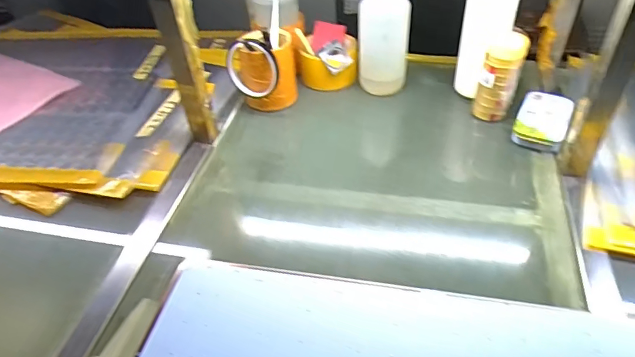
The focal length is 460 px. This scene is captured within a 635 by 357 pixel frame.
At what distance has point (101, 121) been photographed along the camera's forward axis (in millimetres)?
698

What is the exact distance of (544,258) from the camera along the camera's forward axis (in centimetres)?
49.7

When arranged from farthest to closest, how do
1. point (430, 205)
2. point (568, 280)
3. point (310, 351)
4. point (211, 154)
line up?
point (211, 154)
point (430, 205)
point (568, 280)
point (310, 351)

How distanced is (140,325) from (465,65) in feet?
1.847

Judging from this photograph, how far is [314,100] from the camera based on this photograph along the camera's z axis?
0.752m

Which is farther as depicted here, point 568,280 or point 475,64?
point 475,64

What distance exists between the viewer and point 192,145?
660 millimetres

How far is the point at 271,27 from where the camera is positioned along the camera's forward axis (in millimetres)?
705

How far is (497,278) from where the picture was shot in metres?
0.488

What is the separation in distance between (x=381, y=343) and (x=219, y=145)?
0.379 m

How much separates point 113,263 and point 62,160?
0.215 metres

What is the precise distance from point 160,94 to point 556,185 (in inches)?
24.40

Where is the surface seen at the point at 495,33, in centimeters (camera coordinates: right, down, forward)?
(25.0, -20.5, 65.1)

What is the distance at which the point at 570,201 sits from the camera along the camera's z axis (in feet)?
1.802

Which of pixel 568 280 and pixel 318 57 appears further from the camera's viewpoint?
pixel 318 57

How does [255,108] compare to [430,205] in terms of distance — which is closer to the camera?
[430,205]

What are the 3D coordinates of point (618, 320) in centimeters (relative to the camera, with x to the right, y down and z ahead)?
(28.8, 13.7, 44.3)

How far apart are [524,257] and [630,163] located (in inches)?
8.42

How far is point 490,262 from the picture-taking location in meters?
0.500

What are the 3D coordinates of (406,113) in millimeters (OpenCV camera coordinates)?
(146, -107, 760)

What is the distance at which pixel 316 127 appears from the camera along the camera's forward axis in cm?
76.1

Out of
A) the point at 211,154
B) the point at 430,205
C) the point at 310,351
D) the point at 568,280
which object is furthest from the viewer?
the point at 211,154

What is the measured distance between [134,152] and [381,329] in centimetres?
43.7
